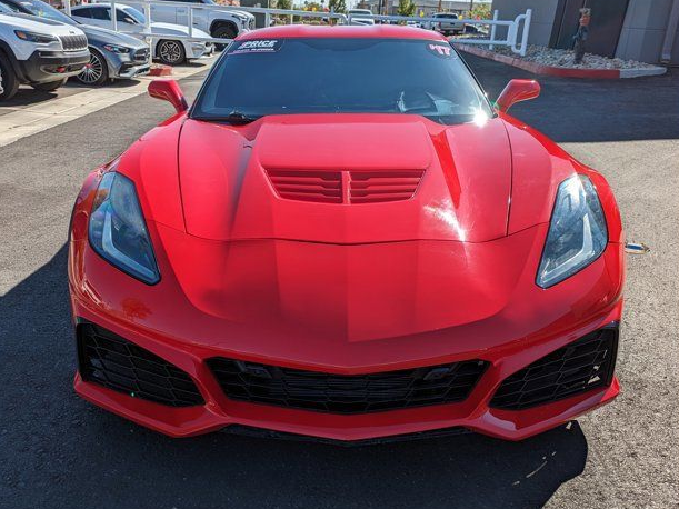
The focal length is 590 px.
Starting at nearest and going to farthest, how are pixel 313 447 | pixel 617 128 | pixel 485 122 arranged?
1. pixel 313 447
2. pixel 485 122
3. pixel 617 128

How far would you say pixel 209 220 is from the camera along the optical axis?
2006mm

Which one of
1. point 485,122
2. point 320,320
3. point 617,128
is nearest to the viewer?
point 320,320

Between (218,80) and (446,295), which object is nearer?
(446,295)

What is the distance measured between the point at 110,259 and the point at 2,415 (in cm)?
78

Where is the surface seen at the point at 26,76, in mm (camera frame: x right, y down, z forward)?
(-4284, -2438, 7981)

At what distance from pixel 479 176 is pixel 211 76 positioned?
1.74 meters

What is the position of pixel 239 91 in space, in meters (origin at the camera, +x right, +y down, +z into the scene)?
(-0.52, -0.85, 3.06)

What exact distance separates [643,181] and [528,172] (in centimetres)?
369

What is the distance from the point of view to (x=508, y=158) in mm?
2373

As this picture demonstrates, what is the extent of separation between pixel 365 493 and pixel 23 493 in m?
1.05

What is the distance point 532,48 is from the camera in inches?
756

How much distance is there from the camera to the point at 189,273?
181 centimetres

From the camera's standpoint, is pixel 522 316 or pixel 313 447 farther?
pixel 313 447

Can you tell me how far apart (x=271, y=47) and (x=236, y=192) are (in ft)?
4.97

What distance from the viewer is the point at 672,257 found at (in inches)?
145

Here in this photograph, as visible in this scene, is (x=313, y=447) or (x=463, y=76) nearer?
(x=313, y=447)

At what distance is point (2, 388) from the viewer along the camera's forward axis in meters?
2.26

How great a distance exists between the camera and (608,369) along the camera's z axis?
1876 mm

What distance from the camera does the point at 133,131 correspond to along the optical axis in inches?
280

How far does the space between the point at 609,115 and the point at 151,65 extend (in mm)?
9188

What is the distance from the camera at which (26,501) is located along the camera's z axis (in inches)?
69.4

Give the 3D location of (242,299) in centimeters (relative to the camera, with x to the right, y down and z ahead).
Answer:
(-28, 13, 171)
